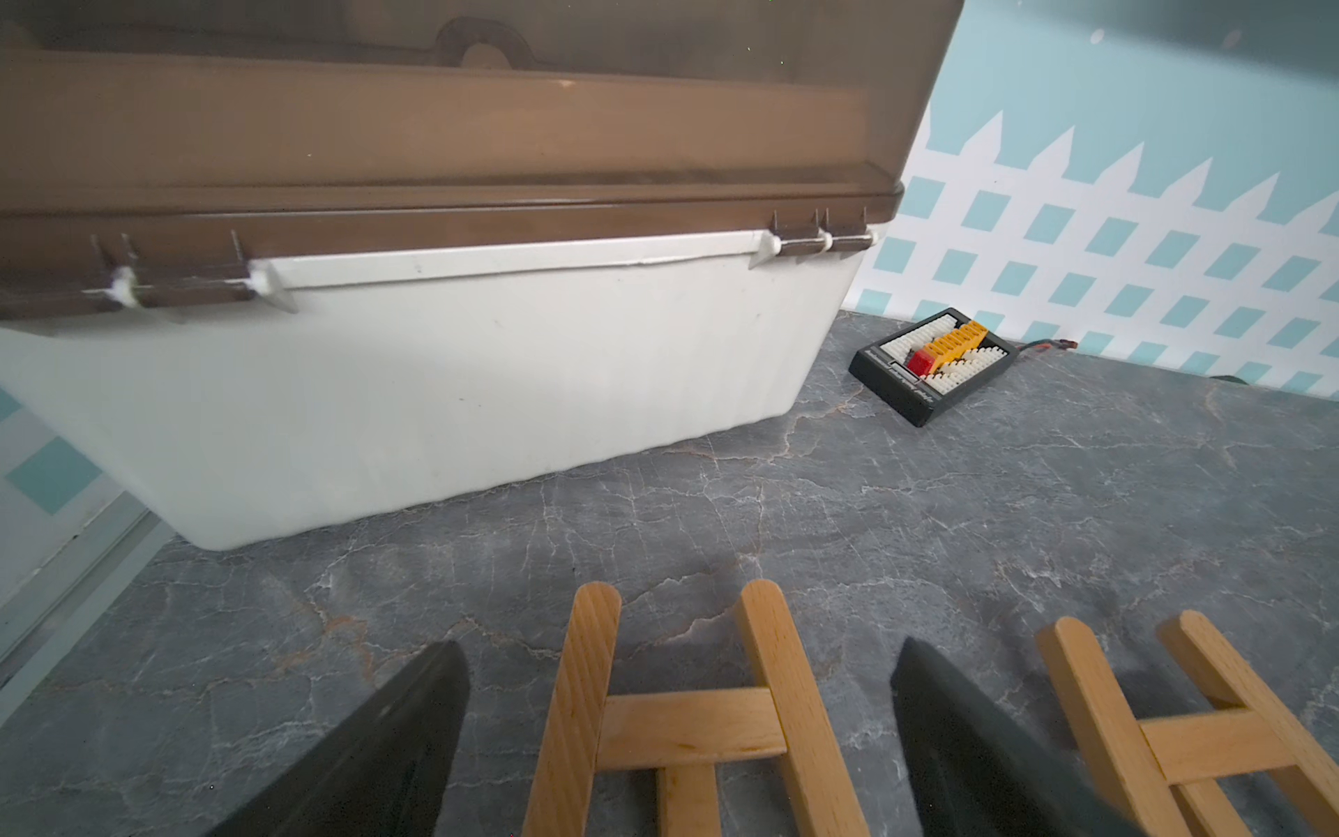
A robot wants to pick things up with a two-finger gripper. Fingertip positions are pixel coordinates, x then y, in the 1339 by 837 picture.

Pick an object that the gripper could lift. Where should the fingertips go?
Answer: [[890, 330], [987, 400]]

